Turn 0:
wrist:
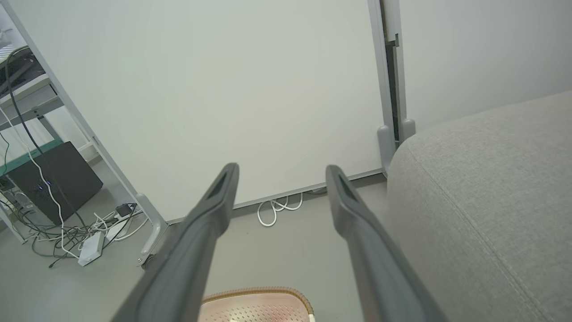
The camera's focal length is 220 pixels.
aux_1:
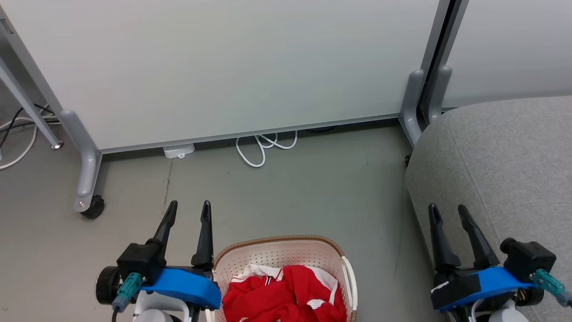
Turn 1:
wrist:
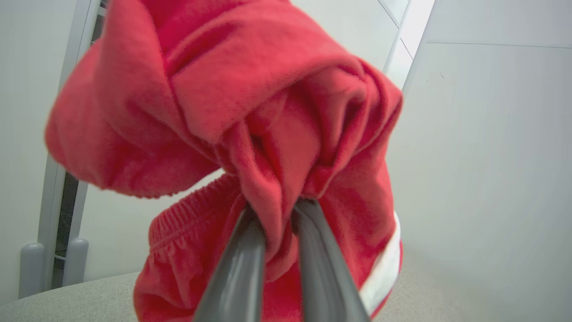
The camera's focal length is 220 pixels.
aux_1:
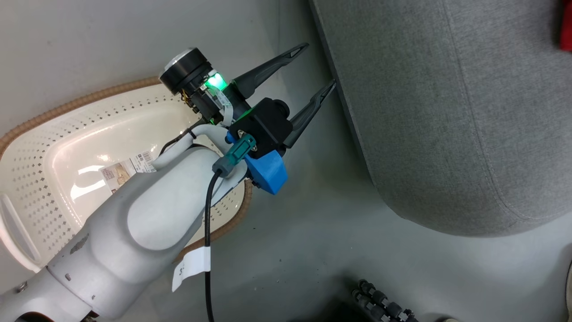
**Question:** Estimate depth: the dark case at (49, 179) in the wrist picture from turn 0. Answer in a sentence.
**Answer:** Seen from the camera, the dark case at (49, 179) in the wrist picture from turn 0 lies at a depth of 1.457 m.

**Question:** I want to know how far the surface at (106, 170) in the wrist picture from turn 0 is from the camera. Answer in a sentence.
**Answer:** The distance from the camera to the surface at (106, 170) in the wrist picture from turn 0 is 2.284 m.

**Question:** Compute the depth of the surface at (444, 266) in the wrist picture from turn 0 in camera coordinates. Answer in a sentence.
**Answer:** Along the camera's viewing axis, the surface at (444, 266) in the wrist picture from turn 0 is 0.267 m out.

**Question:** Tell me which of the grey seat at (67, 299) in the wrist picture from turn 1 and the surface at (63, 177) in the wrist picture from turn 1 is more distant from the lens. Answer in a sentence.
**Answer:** Out of the grey seat at (67, 299) in the wrist picture from turn 1 and the surface at (63, 177) in the wrist picture from turn 1, the one further from the camera is the surface at (63, 177) in the wrist picture from turn 1.

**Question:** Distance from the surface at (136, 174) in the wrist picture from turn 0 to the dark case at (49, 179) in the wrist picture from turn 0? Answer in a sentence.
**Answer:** distance from the dark case at (49, 179) in the wrist picture from turn 0 to the surface at (136, 174) in the wrist picture from turn 0 is roughly 1.248 m

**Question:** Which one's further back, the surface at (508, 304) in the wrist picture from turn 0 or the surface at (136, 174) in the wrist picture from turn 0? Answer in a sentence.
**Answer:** Ranking the surface at (508, 304) in the wrist picture from turn 0 and the surface at (136, 174) in the wrist picture from turn 0 by depth, the farther comes out as the surface at (136, 174) in the wrist picture from turn 0.

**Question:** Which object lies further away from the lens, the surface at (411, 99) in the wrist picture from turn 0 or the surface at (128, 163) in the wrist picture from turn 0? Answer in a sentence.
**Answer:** Comparing how far the surface at (411, 99) in the wrist picture from turn 0 and the surface at (128, 163) in the wrist picture from turn 0 are from the camera, the farther is the surface at (128, 163) in the wrist picture from turn 0.

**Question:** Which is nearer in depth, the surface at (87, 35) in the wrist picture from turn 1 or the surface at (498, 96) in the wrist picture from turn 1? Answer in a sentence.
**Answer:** Comparing the surface at (87, 35) in the wrist picture from turn 1 and the surface at (498, 96) in the wrist picture from turn 1, the smaller distance from the camera belongs to the surface at (87, 35) in the wrist picture from turn 1.

